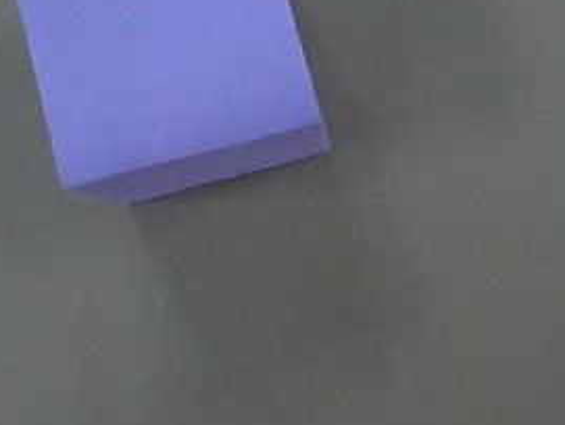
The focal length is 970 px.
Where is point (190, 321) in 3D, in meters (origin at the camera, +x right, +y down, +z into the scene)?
(-0.025, 0.030, 0.279)

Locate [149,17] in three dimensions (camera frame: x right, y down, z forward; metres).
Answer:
(-0.030, -0.045, 0.220)

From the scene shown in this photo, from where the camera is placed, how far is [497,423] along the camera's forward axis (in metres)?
0.271

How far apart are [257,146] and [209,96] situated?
0.75 inches

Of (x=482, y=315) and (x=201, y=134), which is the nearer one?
(x=201, y=134)

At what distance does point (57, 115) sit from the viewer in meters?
0.221

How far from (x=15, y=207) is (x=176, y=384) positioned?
0.068m

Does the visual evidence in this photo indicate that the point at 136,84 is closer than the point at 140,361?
Yes

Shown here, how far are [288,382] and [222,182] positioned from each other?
5.9 centimetres

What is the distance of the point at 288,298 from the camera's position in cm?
27.7

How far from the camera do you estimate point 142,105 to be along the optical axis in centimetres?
22.0

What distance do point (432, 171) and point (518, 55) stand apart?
42 mm

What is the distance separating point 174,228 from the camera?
28.1 centimetres

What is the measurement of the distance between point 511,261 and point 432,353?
34mm

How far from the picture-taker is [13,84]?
0.286 meters

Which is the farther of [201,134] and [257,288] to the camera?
[257,288]

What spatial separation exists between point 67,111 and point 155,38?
2.6 cm

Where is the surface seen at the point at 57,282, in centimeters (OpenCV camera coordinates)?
(-6.3, 1.9, 28.3)

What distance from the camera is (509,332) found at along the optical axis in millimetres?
271

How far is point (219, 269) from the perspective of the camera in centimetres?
27.9

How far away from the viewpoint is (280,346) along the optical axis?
27.7 centimetres
